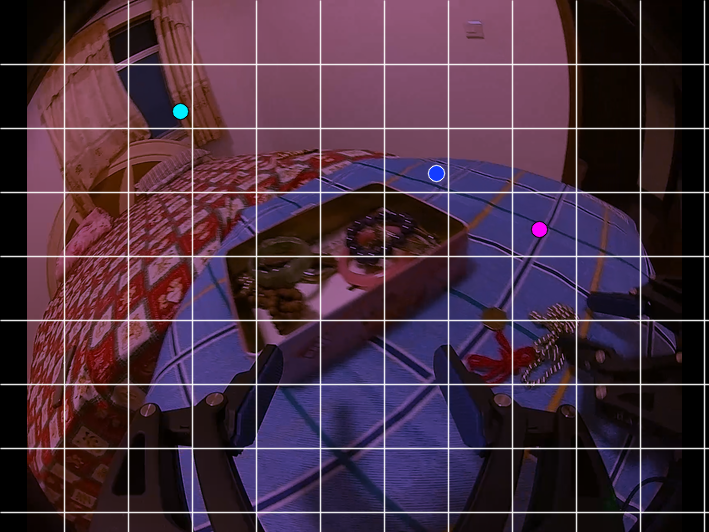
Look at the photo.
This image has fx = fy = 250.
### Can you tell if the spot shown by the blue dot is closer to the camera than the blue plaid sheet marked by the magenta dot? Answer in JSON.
{"value": false}

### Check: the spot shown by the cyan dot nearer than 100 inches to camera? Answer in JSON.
{"value": true}

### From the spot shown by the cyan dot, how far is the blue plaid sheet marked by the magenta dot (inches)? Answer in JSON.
{"value_in": 93.8}

